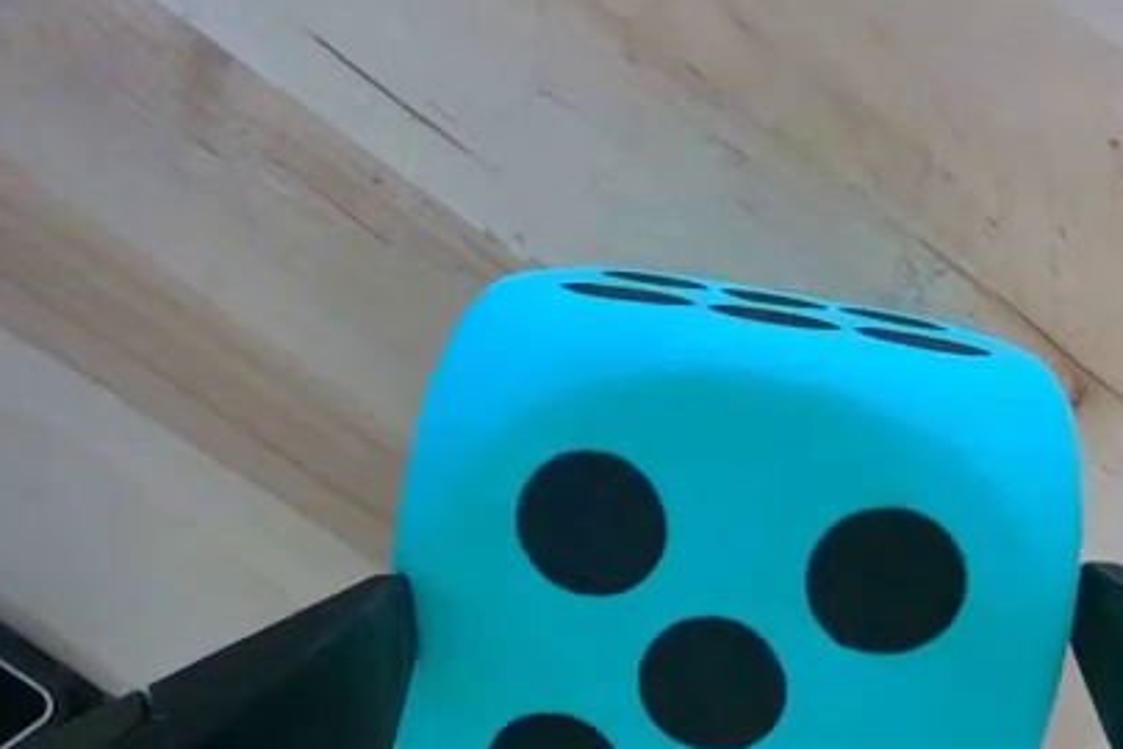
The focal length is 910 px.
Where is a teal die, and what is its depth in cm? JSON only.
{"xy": [741, 697], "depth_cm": 10.8}
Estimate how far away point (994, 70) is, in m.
0.16
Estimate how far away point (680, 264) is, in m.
0.17
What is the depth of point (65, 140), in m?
0.18
